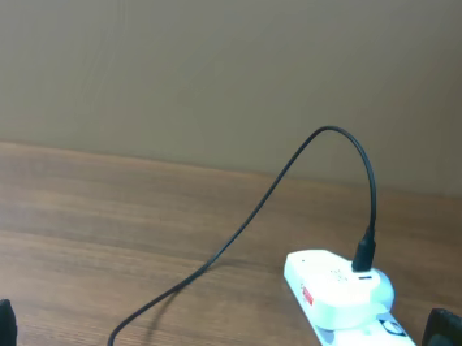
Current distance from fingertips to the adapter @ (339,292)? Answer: roughly 241 mm
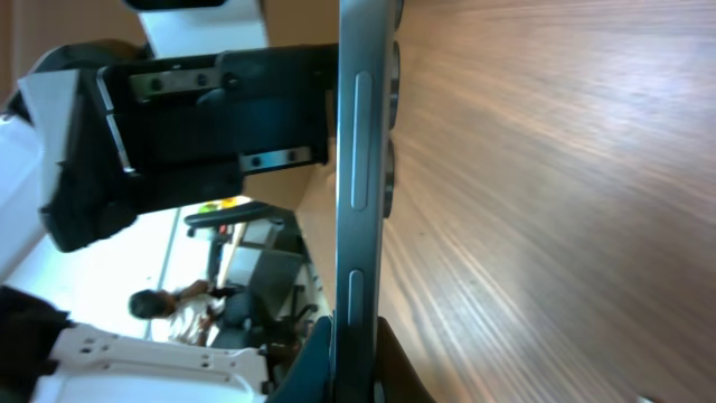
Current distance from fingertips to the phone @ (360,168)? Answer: roughly 53 mm
